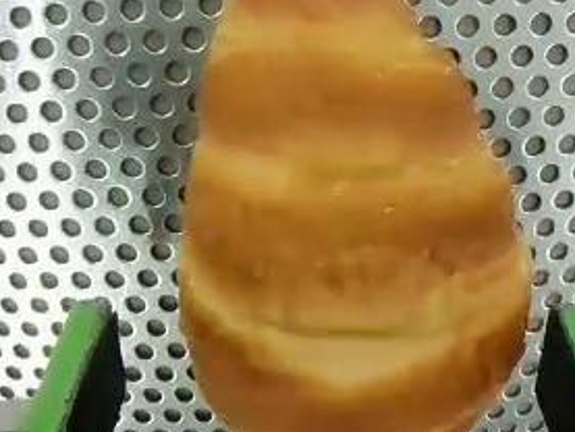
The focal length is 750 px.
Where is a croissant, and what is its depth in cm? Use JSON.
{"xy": [358, 264], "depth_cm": 11.9}
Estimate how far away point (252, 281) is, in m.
0.121
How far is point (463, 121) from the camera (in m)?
0.129
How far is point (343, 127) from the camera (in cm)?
11.9
